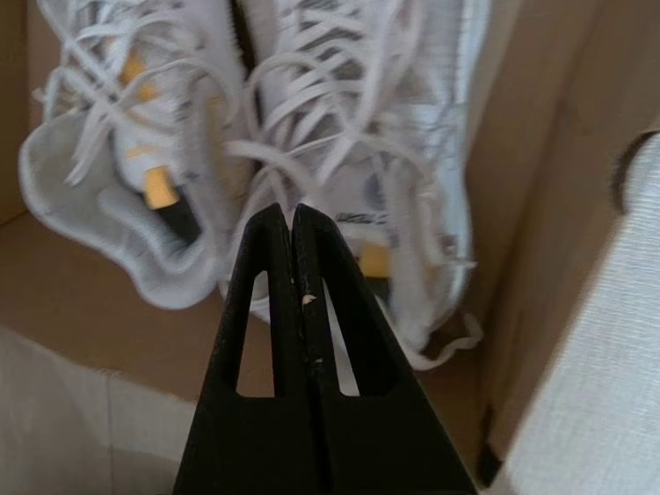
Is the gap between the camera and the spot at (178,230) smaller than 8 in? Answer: No
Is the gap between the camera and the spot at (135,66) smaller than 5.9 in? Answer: No
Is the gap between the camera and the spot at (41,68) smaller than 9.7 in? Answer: No
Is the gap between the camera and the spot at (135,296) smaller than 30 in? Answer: Yes
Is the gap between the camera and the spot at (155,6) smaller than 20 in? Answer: Yes
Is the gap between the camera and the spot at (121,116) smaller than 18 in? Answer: Yes
